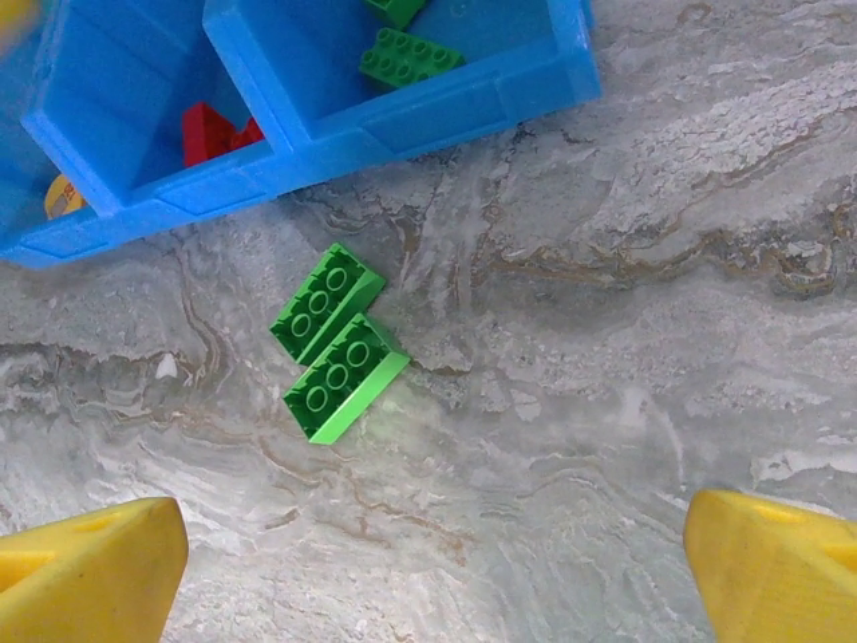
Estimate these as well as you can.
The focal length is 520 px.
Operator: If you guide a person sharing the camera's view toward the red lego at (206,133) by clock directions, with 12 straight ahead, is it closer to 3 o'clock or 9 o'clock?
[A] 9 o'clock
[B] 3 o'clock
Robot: [A] 9 o'clock
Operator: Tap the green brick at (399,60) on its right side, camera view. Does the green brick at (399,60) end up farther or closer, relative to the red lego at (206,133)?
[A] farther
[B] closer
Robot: [B] closer
